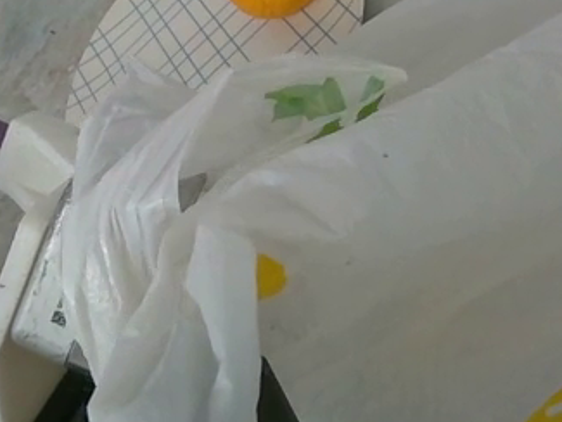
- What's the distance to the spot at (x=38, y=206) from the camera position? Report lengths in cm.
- ~14.0cm
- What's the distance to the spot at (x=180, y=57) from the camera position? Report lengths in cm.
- ~48.1cm
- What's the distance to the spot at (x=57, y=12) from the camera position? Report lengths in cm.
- ~61.3cm
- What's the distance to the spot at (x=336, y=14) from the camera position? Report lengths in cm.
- ~41.6cm
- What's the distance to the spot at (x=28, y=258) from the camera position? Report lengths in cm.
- ~13.7cm
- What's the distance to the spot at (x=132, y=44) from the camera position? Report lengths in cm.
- ~51.9cm
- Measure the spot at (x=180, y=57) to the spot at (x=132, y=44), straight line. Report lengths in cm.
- ~6.2cm
